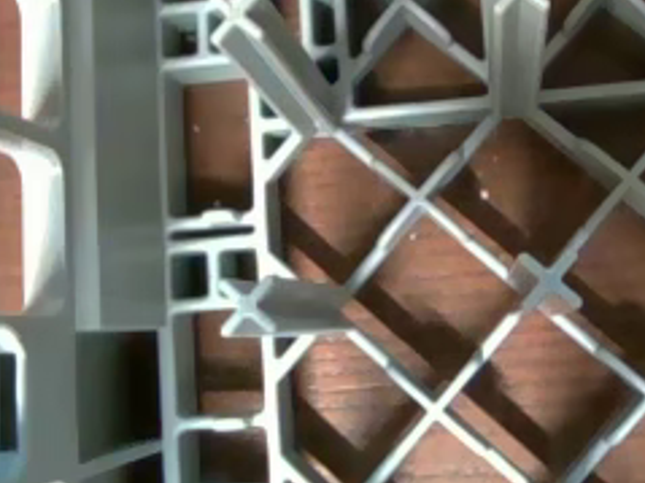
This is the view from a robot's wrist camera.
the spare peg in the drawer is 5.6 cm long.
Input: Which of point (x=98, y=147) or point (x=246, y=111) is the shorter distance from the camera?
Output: That's point (x=98, y=147).
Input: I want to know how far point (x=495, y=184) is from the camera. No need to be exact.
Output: Maybe 24 cm.
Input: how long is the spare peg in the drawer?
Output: the spare peg in the drawer is 5.6 cm long.
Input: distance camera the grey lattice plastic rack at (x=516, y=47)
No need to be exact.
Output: Approximately 18 cm.
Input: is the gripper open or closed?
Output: i can't tell, since no gripper fingers are clearly visible in the photo.
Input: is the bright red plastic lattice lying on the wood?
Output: it's grey, not red
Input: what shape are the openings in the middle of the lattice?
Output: they're roughly diamond shaped.
